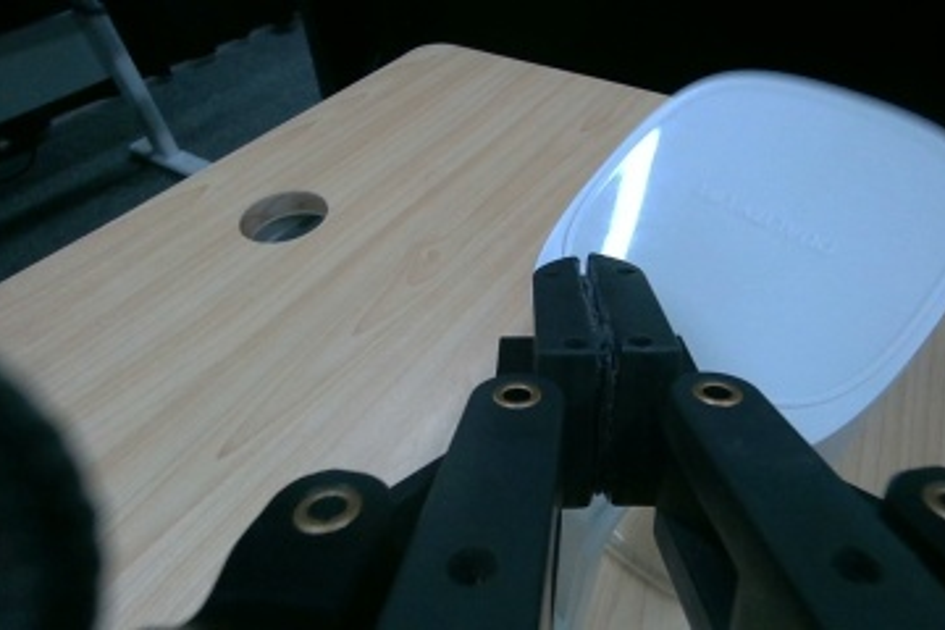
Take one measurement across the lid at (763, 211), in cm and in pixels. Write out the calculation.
Real size: about 7.9 cm
Edges: (638, 129), (936, 324)
Apparent size = sqrt((936 - 638)^2 + (324 - 129)^2) = 356 px
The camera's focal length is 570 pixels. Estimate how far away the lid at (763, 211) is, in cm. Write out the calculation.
Distance from the camera = focal length * real size / apparent size = 570 * 7.9 / 356 = 12.6 cm
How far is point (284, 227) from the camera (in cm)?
33.1
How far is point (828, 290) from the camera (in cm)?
11.5
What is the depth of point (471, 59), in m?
0.472
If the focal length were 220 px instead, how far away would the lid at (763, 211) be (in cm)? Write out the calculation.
Distance from the camera = focal length * real size / apparent size = 220 * 7.9 / 356 = 4.9 cm
